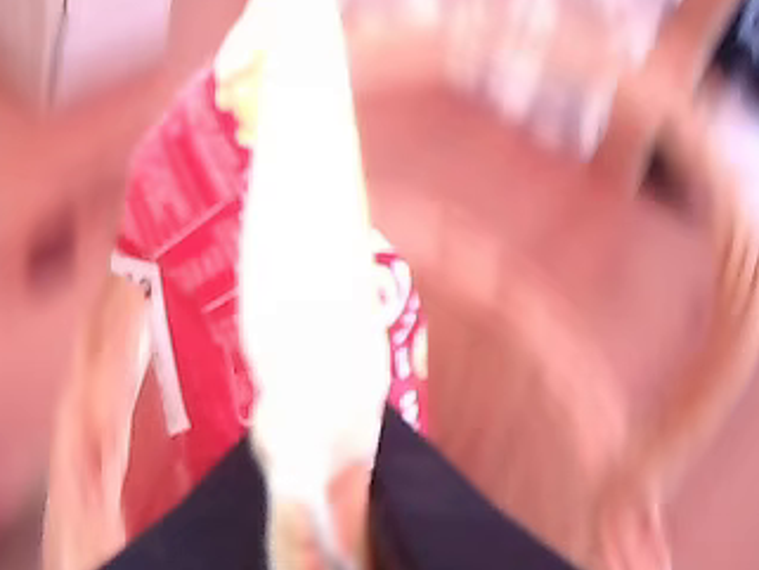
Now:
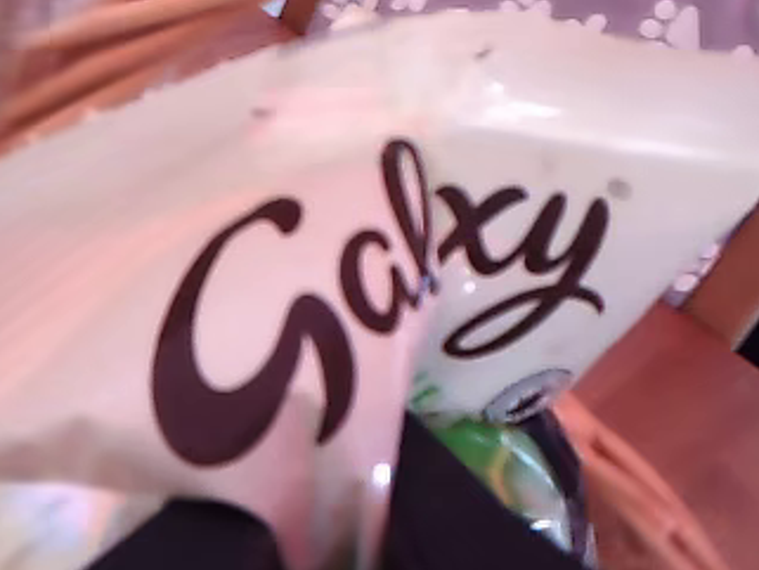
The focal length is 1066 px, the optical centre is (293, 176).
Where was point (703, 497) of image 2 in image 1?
[606, 308]
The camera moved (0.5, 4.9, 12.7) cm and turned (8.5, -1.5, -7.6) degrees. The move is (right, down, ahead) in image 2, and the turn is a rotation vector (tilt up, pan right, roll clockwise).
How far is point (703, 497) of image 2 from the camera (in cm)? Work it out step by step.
Match in image 1: (606, 308)
Lens distortion: small
Corrected for the turn = (606, 308) rotated by (-8.5, 1.5, 7.6) degrees = (616, 519)
Disparity in x = 616 - 703 = -87 px
Pixels from centre = 616 - 293 = 323 px
Depth = (focal length * move right - pixels from centre * move ahead) / disparity = (1066 * 0.5 - 323 * 12.7) / (-87) = (533 - 4102.1) / (-87) = -3569.1 / (-87) = 41.0 cm
